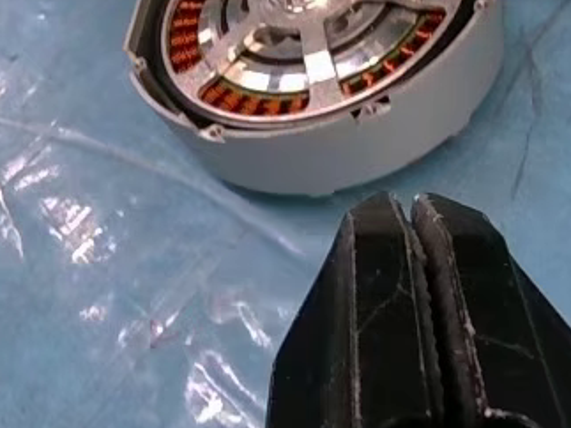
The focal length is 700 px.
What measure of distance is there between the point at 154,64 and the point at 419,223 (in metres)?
0.104

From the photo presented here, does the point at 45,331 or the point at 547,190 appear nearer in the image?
the point at 547,190

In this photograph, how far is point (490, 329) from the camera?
0.225 ft

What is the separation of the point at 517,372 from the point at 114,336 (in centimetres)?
12.6

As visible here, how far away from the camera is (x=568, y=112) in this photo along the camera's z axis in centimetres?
15.9

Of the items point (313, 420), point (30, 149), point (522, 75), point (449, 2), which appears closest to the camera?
point (313, 420)

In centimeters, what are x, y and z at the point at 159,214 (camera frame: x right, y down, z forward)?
(-3.3, 0.0, 18.8)

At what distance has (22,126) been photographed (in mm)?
225

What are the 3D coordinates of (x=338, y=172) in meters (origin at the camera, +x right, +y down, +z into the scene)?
(0.012, -0.009, 0.157)

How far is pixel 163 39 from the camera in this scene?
175mm

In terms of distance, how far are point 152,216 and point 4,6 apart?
0.133 metres

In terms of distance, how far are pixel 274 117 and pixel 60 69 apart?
0.365ft

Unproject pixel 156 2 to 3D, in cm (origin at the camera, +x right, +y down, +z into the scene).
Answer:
(-3.4, -5.6, 18.2)

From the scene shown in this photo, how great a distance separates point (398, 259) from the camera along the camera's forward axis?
79 mm

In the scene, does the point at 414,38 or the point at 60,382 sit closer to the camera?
the point at 414,38

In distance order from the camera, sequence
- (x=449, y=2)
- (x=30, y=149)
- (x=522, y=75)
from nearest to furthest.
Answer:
(x=449, y=2), (x=522, y=75), (x=30, y=149)

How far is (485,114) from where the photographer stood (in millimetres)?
167

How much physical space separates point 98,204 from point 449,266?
0.139 metres

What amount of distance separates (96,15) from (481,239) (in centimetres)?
19.7

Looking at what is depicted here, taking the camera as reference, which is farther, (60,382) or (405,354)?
(60,382)

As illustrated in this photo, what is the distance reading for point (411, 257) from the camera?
0.080 meters

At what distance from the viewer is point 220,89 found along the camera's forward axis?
16.2 centimetres

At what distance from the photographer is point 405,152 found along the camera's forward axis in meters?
0.154
